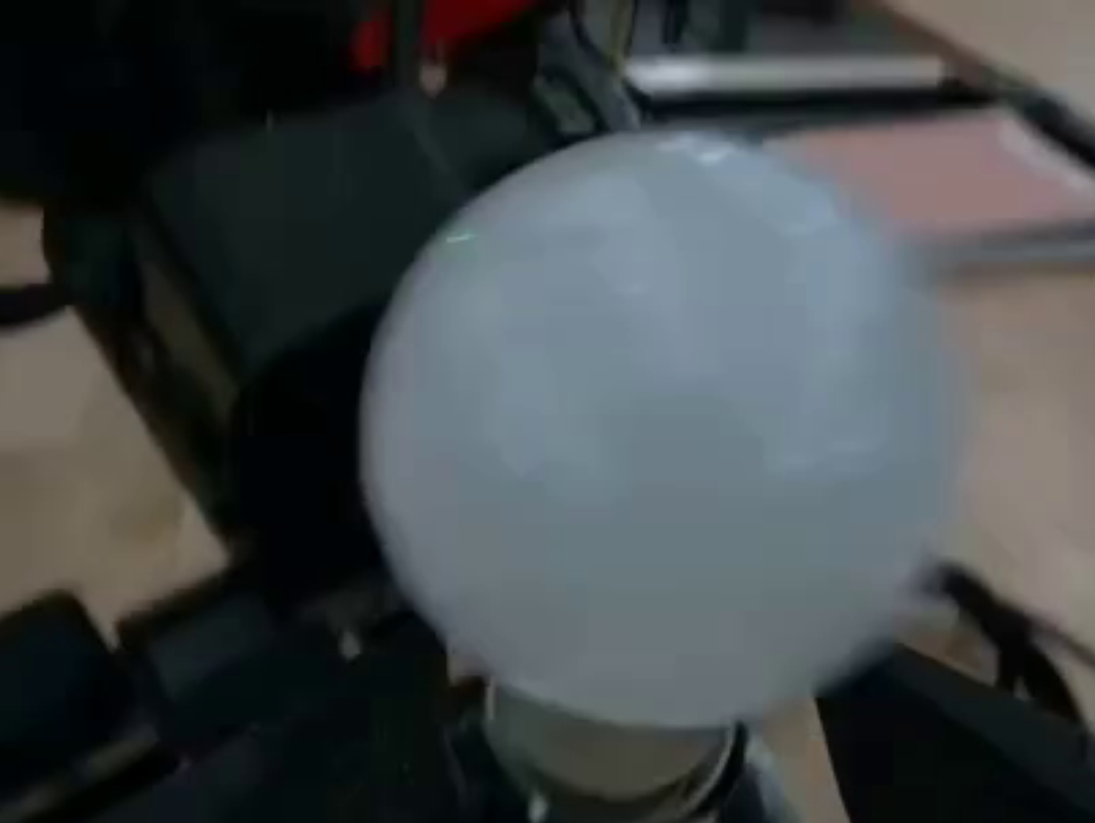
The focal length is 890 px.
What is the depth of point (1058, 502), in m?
0.325
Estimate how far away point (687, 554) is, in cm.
7.7
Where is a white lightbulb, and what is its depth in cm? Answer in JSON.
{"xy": [663, 434], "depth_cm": 7.4}
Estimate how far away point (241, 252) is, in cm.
12.2
